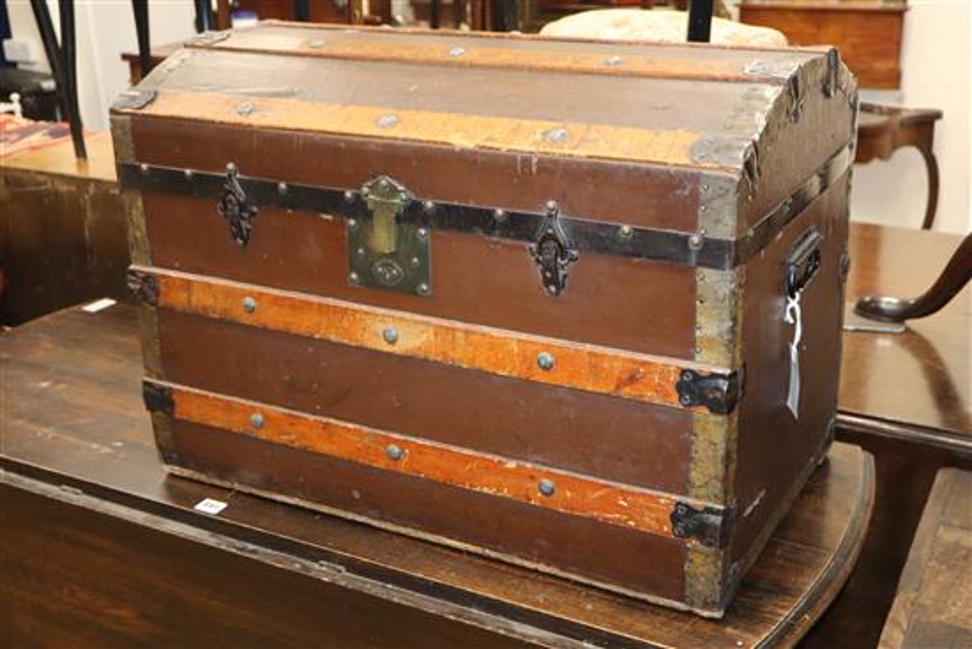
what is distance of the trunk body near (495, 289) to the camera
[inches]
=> Its depth is about 69.3in.
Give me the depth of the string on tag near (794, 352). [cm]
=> Estimated at 183.4cm.
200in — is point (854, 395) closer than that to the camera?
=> yes
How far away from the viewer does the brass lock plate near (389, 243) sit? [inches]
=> Around 70.8in.
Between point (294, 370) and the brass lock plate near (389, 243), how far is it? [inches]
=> Somewhere around 8.6in.
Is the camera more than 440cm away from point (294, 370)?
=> no
